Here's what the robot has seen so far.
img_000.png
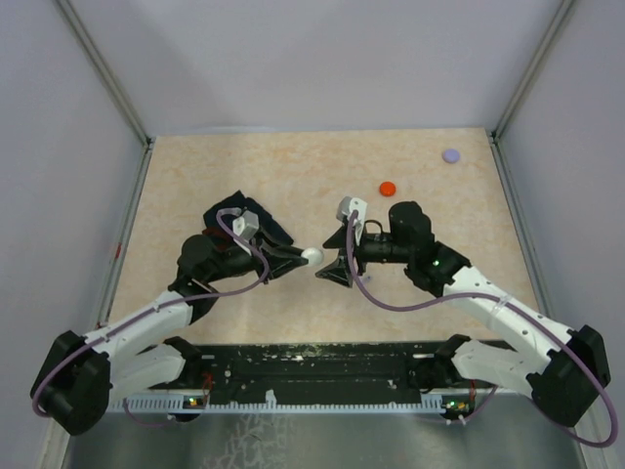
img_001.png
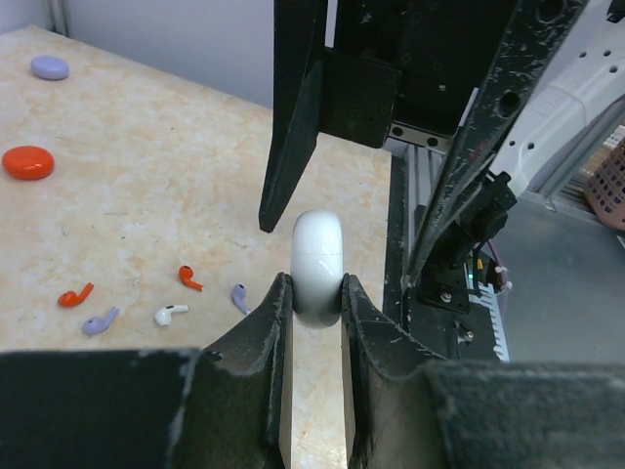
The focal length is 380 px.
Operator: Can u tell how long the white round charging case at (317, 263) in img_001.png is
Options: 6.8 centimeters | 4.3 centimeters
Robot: 4.3 centimeters
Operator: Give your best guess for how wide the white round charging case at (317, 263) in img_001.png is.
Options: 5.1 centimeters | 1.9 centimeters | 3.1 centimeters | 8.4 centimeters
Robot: 1.9 centimeters
